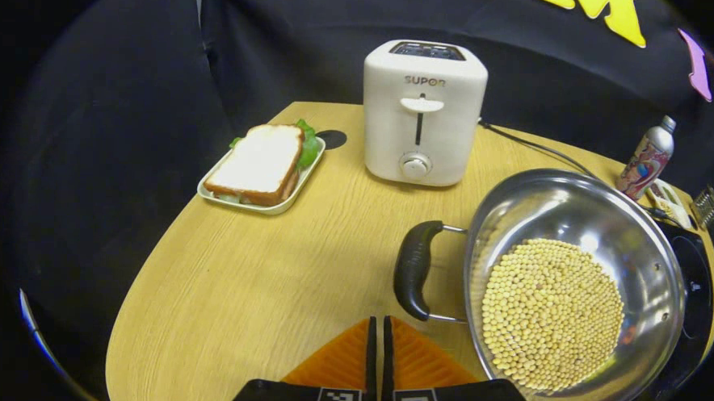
Depth comparison of the surface at 305,337 and the surface at 246,139: the farther is the surface at 246,139.
The distance between the lens and the pot at 574,294 is 16.7 cm.
Of the surface at 602,237 and the surface at 262,64, the camera is farther from the surface at 262,64.
The distance of the pot at 574,294 from the surface at 602,237 is about 8.9 cm.
From the camera's viewpoint, the closer of the surface at 443,92 and the surface at 495,94 is the surface at 443,92.
Seen from the camera, the surface at 443,119 lies at a depth of 22.0 cm.
